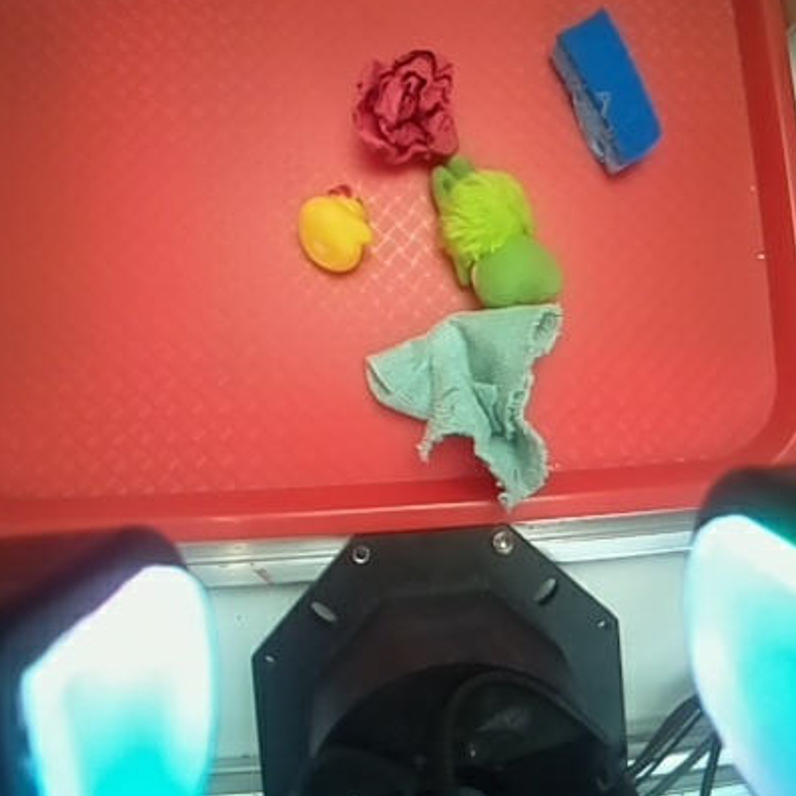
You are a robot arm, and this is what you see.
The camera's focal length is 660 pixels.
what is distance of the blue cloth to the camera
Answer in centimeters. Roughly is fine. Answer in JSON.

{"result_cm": 27}

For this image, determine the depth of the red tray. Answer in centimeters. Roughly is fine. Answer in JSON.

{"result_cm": 29}

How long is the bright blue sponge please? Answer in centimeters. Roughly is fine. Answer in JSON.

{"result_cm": 7}

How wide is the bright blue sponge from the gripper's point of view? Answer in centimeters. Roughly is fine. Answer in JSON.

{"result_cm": 3}

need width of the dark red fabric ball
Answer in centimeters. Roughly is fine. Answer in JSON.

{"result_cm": 4}

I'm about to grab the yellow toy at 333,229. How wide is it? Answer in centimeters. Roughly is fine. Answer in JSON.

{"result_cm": 3}

